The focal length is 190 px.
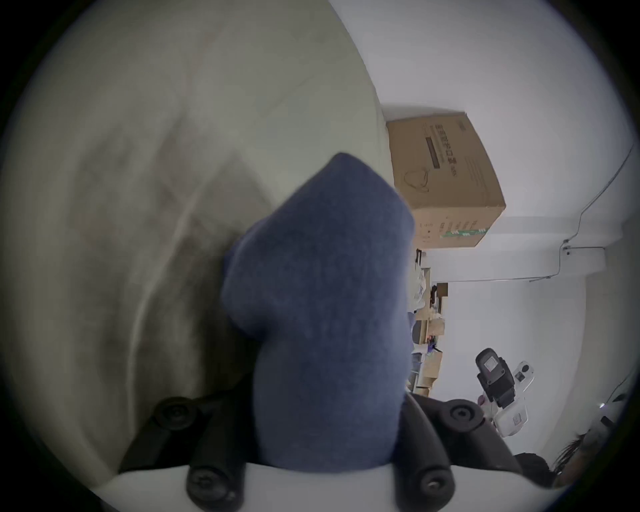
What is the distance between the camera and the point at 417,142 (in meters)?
0.75

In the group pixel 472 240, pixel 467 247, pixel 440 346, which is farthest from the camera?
pixel 440 346

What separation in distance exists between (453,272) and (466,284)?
17.00 inches

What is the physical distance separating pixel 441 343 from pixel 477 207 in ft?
9.71

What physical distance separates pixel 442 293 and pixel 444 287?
0.12m

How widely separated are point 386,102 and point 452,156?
435 mm

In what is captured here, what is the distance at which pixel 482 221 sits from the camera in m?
0.60

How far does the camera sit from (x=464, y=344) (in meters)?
2.33

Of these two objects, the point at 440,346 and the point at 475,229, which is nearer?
the point at 475,229

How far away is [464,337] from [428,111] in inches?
128.41

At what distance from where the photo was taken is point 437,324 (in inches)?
100.52

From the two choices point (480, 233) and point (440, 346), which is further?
point (440, 346)

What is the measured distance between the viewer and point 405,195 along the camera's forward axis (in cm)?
72.1

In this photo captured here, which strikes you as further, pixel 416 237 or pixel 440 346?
pixel 440 346

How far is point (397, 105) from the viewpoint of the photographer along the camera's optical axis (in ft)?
2.40

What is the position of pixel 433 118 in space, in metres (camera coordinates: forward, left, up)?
(0.724, -0.615, 0.749)

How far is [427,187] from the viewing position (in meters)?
0.68

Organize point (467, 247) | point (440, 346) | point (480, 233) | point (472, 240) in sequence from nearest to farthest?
point (480, 233), point (472, 240), point (467, 247), point (440, 346)

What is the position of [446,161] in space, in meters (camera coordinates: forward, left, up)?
(0.656, -0.566, 0.426)

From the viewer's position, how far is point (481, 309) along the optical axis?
232.5 cm

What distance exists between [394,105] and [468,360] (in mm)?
3603

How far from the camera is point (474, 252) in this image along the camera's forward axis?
237.2 cm

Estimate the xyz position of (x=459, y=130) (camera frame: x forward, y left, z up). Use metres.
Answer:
(0.640, -0.702, 0.640)
